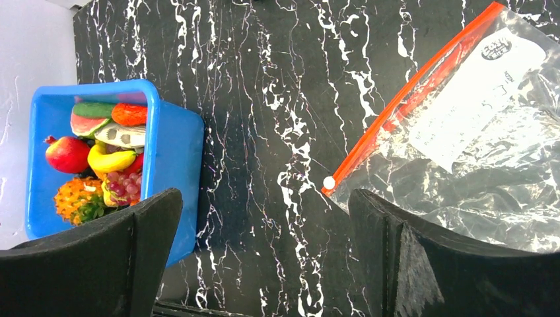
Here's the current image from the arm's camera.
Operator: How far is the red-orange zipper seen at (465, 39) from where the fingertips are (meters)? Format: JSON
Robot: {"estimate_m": 0.28}
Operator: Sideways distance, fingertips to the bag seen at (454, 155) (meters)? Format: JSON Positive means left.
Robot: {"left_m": -0.20}
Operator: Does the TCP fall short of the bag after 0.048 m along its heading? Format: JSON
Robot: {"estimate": true}
